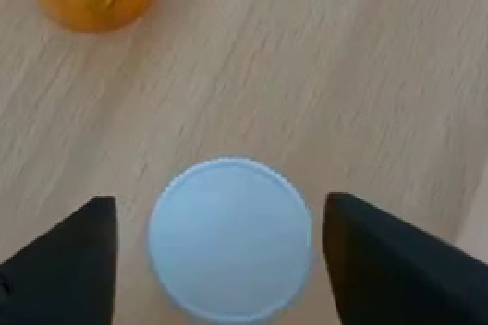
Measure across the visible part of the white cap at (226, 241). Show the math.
Real size ≈ 2.6 cm
Edges: (148, 241), (311, 241)
Apparent size = 311 - 148 = 163 px
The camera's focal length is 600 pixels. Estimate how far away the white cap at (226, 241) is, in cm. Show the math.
Depth = focal length * real size / apparent size = 600 * 2.6 / 163 = 9.6 cm
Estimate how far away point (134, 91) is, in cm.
16.2
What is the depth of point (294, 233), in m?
0.095
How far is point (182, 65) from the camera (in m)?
0.163
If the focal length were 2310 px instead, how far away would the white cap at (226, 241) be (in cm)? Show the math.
Depth = focal length * real size / apparent size = 2310 * 2.6 / 163 = 36.8 cm
